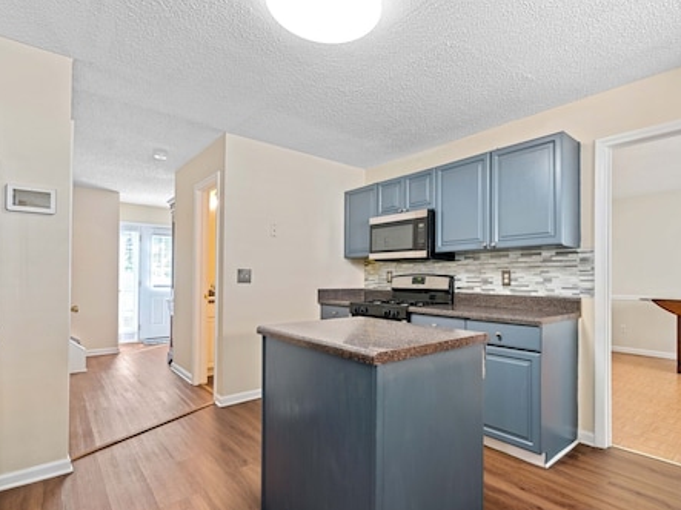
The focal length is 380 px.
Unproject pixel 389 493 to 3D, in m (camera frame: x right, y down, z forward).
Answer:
(0.16, 0.76, 1.15)

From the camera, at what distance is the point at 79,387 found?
161 inches

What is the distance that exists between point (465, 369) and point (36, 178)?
246cm

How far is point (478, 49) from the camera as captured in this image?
2.00 metres

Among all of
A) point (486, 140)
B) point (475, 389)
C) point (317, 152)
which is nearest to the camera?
point (475, 389)

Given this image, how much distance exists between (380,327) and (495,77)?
1.72m

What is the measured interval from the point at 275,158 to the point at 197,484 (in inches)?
108

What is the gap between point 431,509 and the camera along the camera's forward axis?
127 centimetres

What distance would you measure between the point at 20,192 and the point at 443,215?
8.83 feet

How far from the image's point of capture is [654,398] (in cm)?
308

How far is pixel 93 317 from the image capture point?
19.1ft

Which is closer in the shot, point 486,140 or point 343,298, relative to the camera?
point 486,140

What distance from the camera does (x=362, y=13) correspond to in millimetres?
1572

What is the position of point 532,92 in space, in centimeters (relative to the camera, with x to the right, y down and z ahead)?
(130, -108, 243)

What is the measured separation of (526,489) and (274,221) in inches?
115

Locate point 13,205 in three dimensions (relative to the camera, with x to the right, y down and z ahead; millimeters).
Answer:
(-1685, -253, 2242)

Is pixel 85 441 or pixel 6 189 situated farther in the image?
pixel 85 441

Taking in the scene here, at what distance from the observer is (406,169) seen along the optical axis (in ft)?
12.9

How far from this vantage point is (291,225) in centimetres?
384

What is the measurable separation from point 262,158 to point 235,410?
2238mm

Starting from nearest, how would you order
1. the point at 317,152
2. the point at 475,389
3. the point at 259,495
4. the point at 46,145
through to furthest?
1. the point at 475,389
2. the point at 259,495
3. the point at 46,145
4. the point at 317,152

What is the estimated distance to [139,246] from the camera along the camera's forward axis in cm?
710

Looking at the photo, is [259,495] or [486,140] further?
[486,140]
